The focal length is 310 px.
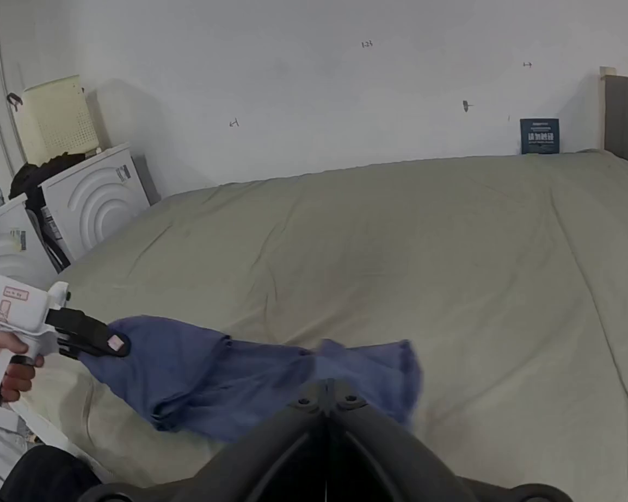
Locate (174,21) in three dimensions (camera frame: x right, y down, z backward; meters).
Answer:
(-0.662, -1.071, -1.091)

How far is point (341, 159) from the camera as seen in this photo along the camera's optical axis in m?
1.25

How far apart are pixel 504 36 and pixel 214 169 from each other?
1.40 meters

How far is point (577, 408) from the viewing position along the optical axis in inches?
8.49

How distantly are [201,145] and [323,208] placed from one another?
918 mm

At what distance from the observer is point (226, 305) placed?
52.5cm

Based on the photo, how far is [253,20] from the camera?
103.0 cm

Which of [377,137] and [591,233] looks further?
[377,137]

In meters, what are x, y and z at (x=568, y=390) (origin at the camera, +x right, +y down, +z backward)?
(0.276, 0.152, -0.237)

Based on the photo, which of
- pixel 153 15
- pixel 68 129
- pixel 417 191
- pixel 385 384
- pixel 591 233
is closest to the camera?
pixel 385 384

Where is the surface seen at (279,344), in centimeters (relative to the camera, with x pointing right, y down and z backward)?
(-4.8, 13.0, -41.4)

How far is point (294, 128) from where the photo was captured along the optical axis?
4.058 ft

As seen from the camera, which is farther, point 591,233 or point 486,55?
point 486,55

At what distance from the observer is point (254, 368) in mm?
355

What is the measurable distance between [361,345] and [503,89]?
111.5 centimetres

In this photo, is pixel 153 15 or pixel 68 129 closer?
pixel 153 15

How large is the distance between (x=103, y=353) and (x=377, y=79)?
1182mm

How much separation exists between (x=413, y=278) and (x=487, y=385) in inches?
8.58

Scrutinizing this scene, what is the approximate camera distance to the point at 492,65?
0.89 meters

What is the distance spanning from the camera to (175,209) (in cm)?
116.0

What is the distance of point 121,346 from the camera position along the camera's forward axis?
0.35m

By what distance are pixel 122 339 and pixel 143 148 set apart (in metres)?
1.51

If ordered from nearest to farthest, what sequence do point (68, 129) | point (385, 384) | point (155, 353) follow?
1. point (385, 384)
2. point (155, 353)
3. point (68, 129)
